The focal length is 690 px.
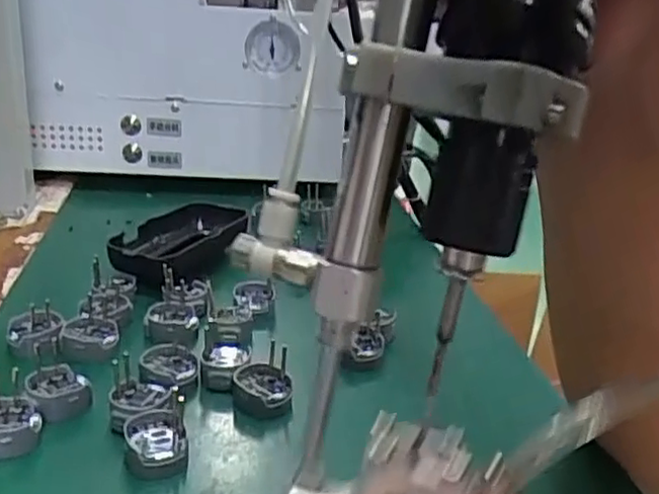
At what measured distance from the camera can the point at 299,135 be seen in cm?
66.8

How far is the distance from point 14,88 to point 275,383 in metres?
0.356

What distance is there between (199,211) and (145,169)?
0.450 ft

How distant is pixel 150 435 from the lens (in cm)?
28.3

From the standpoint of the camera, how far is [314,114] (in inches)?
25.08

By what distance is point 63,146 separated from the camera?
608mm

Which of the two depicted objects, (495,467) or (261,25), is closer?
(495,467)

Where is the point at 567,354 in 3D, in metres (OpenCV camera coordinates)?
(0.087, 0.039, 0.251)

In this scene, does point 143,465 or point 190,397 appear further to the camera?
point 190,397

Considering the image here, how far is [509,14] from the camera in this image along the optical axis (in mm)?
147

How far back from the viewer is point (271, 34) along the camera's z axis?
599 mm

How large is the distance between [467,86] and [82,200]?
537mm

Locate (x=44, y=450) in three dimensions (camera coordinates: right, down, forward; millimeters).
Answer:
(-118, 84, 282)

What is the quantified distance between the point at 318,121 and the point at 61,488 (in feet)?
1.478

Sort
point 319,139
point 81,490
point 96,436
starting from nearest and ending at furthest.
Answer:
point 81,490, point 96,436, point 319,139

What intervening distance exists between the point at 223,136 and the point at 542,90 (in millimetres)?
537

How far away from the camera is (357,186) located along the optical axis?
6.25 inches

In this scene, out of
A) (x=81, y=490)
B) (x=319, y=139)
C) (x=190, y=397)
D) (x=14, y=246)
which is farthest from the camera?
(x=319, y=139)

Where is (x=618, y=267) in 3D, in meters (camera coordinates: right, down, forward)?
(0.097, 0.007, 0.231)

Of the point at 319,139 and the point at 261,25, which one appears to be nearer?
the point at 261,25

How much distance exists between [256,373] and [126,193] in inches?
13.83

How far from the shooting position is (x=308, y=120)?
0.646 m

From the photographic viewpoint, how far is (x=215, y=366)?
1.088 ft
